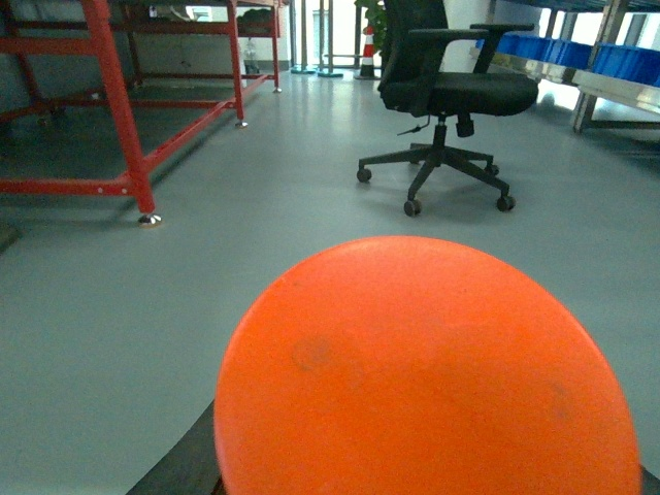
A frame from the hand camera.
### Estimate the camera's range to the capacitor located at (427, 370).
About 6.7 cm

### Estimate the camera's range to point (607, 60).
About 218.0 cm

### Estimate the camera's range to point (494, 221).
About 151.4 cm

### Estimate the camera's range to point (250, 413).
About 6.6 cm

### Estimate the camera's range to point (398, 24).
About 142.7 cm

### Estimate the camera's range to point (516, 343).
About 7.0 cm

